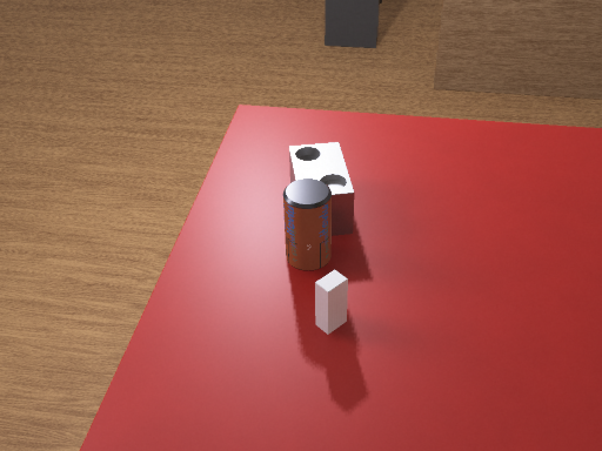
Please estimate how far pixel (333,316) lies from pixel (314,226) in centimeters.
12.8 centimeters

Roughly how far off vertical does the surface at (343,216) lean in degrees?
0 deg

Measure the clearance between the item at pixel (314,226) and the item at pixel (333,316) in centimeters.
8.1 centimeters

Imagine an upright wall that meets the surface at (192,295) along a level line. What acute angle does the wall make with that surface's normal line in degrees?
0 deg

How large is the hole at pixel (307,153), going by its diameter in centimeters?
4.0 centimeters

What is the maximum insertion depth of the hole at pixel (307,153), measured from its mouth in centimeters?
1.6 centimeters

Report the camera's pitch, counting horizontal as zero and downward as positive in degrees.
40 deg

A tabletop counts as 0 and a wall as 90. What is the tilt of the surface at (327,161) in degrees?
0 deg

